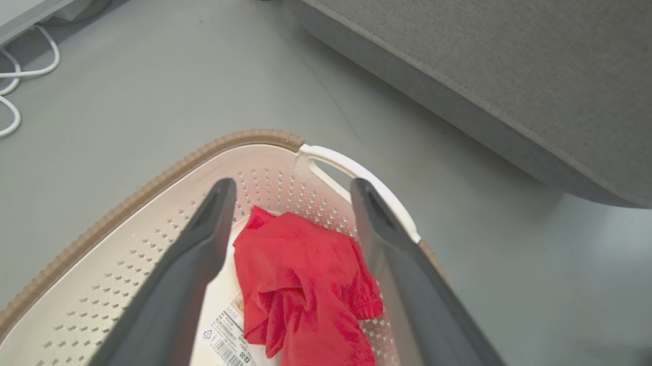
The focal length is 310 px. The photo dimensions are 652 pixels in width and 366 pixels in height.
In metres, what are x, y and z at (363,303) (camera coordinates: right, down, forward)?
(0.033, 0.106, 0.275)

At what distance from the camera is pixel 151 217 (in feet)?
0.774

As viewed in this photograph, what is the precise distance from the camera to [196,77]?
45.2 cm

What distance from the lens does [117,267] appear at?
0.787ft

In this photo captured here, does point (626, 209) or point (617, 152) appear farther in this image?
point (626, 209)

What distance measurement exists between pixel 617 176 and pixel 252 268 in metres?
0.349

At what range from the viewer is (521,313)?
0.368m

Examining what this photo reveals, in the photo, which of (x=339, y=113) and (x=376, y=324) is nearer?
(x=376, y=324)

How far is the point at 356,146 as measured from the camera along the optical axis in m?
0.436

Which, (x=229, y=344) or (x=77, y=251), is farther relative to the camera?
(x=229, y=344)

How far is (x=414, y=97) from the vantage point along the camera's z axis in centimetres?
40.3

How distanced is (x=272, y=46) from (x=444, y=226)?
386 mm

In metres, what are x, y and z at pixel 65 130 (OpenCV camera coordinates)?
(-0.368, -0.074, 0.391)

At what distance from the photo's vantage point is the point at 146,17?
0.490m

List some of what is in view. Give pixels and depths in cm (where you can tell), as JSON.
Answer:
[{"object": "barcode label sticker", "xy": [226, 337], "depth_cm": 31.5}, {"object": "white handle", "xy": [359, 171]}]

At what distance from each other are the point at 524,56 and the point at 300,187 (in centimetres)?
22.7

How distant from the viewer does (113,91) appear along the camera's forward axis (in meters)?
0.424

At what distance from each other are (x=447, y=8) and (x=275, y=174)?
22.1 cm
